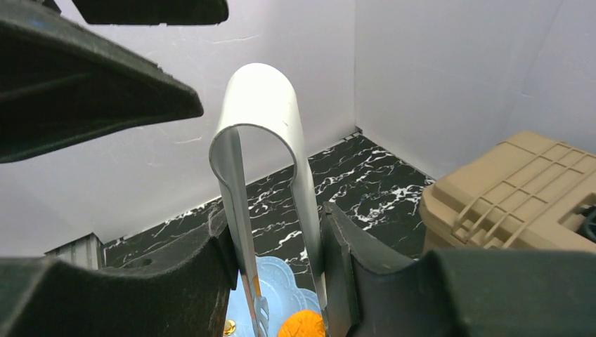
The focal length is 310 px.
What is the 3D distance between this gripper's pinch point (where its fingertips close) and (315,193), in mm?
570

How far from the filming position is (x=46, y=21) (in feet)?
0.281

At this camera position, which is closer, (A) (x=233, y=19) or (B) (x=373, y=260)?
(B) (x=373, y=260)

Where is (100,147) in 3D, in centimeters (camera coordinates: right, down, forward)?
(-38.6, -4.6, 58.9)

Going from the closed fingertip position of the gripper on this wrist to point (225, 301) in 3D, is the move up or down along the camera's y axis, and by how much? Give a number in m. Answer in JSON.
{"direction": "down", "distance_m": 0.032}

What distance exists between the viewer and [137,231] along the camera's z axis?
720 mm

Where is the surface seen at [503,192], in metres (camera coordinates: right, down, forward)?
(0.248, 0.026, 0.365)

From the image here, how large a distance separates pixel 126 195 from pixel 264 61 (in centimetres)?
42.6

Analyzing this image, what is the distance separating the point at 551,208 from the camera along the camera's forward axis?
13.34 inches

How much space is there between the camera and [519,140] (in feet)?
1.452

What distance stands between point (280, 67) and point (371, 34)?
9.39 inches

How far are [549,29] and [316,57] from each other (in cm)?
44.9

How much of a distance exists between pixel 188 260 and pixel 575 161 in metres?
0.507

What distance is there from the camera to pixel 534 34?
0.470 m

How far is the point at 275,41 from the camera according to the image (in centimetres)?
67.1

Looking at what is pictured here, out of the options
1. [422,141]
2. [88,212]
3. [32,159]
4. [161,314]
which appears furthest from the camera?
[422,141]

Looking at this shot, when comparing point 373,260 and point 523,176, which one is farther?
point 523,176

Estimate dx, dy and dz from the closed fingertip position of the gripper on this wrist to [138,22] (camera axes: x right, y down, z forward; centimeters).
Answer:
(-7.5, -9.4, 0.6)

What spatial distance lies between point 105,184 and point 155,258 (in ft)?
2.166

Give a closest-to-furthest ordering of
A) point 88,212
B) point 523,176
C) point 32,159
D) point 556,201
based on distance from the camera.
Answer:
point 556,201, point 523,176, point 32,159, point 88,212

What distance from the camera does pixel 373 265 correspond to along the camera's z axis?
6.9 centimetres

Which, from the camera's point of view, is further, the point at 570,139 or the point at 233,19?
the point at 233,19

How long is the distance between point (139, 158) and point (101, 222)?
173 mm

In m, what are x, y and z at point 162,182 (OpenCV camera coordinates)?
(-0.312, 0.024, 0.693)

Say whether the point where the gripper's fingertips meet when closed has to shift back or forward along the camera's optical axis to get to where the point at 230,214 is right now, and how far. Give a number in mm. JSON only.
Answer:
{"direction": "back", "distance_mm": 54}

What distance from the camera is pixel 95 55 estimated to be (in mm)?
91

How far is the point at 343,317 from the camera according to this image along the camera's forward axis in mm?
94
